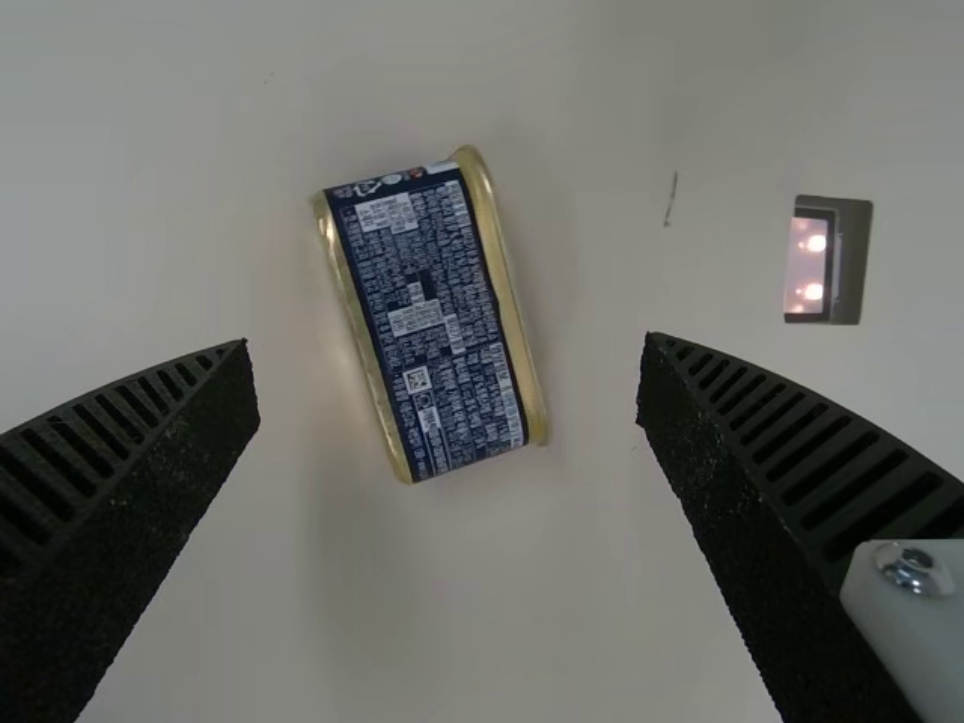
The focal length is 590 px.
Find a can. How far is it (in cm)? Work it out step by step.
Pixel: (436, 324)
Edges: (395, 174), (482, 458)
Size in pixels = √((482 − 395)² + (458 − 174)²) = 297 px
Actual size ≈ 9.0 cm
Distance = focal length × actual size ÷ size in pixels = 590 × 9.0 ÷ 297 = 17.9 cm
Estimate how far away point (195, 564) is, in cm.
21.7
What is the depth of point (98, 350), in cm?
19.9
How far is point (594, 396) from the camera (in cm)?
26.0
